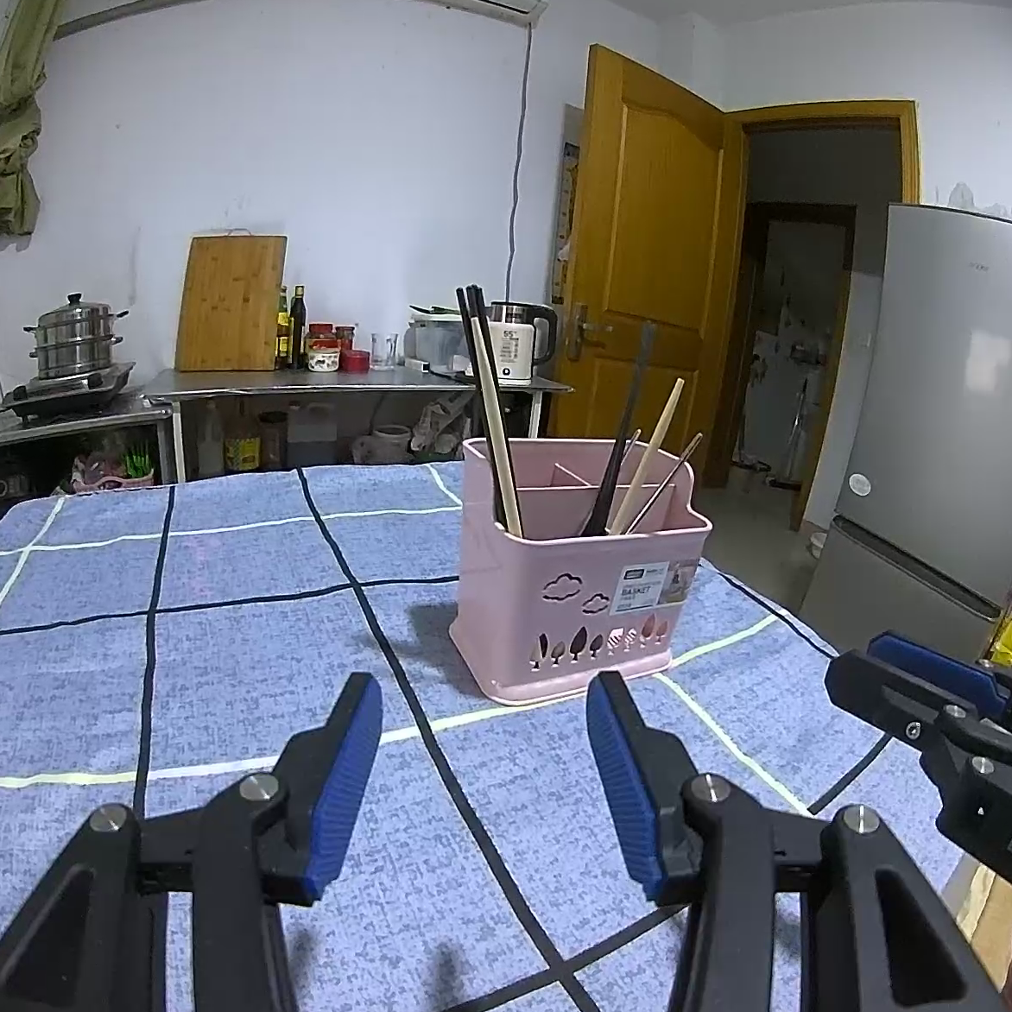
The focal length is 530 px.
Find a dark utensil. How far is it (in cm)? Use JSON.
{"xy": [597, 521], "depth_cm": 32.2}
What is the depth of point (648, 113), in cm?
128.6
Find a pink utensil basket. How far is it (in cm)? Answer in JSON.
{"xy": [558, 607], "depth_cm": 29.8}
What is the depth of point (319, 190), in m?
1.355
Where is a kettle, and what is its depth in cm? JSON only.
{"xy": [520, 350], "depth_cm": 140.6}
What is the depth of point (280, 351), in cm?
148.6
